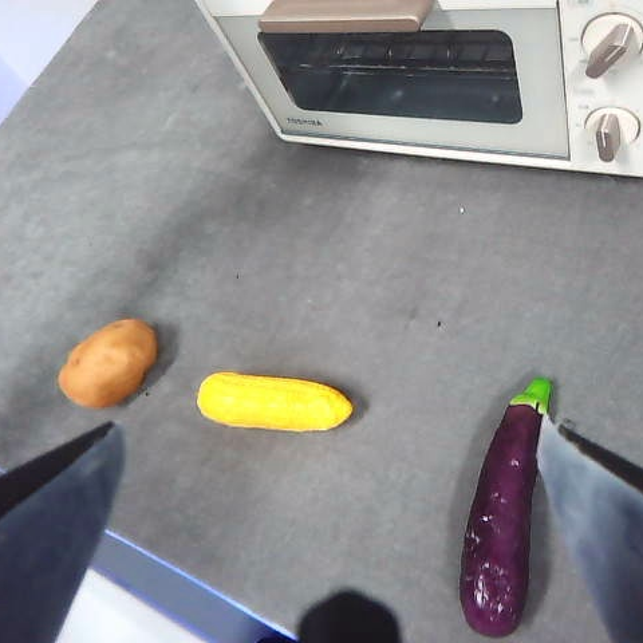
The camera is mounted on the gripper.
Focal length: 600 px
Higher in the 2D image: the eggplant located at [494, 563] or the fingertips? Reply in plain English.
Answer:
In the 2D image, the fingertips appear higher than the eggplant located at [494, 563].
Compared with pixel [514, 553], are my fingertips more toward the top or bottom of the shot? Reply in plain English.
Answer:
The fingertips are closer to the top edge than pixel [514, 553].
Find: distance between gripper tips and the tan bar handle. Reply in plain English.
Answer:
The separation between the fingertips and the tan bar handle measures 0.367 metres.
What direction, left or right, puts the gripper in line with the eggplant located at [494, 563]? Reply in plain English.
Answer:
To bring the tool in line with the eggplant, nudge it right.
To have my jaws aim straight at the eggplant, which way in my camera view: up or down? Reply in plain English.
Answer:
To point straight at the eggplant, the robot's hand shifts in its camera picture down.
